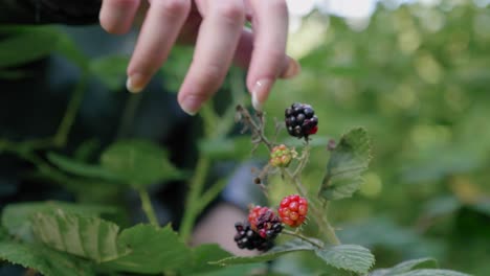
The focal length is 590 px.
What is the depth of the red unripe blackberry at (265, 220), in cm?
46.1
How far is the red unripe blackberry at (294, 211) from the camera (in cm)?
45.4
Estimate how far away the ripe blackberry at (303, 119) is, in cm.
47.4
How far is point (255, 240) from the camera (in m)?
0.479
